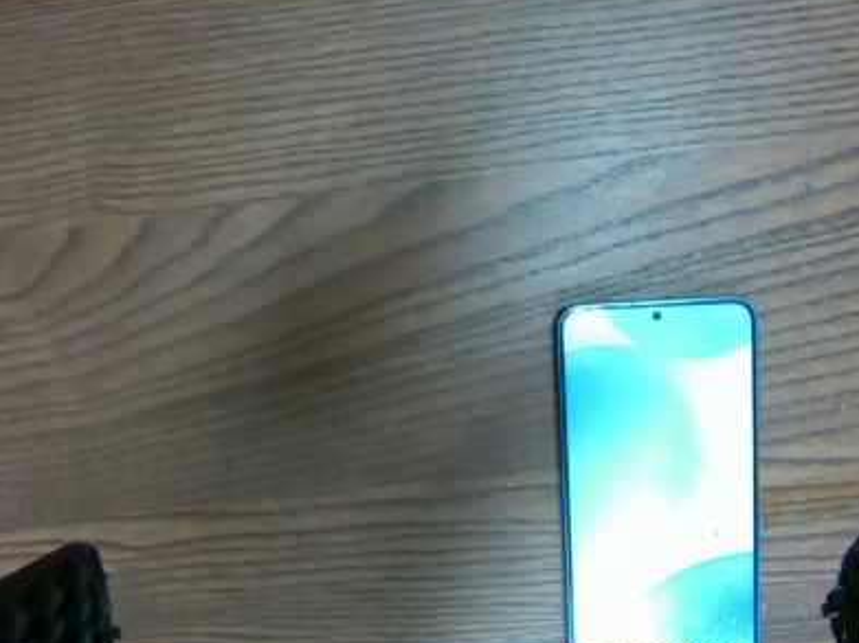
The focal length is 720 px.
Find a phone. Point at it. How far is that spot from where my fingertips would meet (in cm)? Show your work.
Where the fingertips would meet: pixel (449, 585), depth ≈ 9.5 cm
Phone: pixel (657, 356), depth ≈ 27.2 cm
Ahead = object depth − fingertip depth = 27.2 − 9.5 = 17.7 cm
Right of the fingertips ≈ 7.7 cm
Down from the fingertips ≈ -2.5 cm
Straight-line distance = √(ahead² + right² + down²) = √(17.7² + 7.7² + (-2.5)²) = 19.5 cm
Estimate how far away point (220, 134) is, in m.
0.28
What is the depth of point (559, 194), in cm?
27.5
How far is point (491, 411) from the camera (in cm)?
28.5
